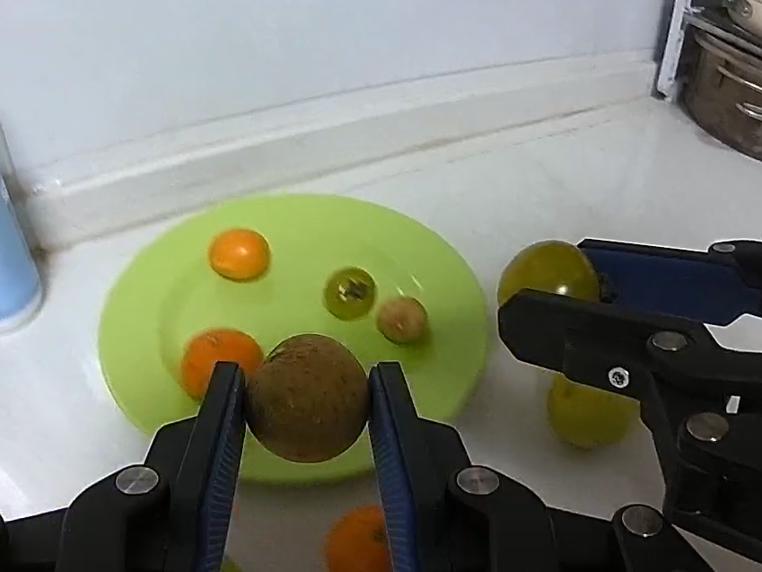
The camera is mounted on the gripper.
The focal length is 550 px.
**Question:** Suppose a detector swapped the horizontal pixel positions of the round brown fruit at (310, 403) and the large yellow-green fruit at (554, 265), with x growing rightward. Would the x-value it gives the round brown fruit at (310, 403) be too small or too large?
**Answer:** too large

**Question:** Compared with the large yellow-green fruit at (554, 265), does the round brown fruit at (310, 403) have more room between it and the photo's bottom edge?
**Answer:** no

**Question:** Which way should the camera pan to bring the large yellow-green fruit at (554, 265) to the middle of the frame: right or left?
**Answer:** right

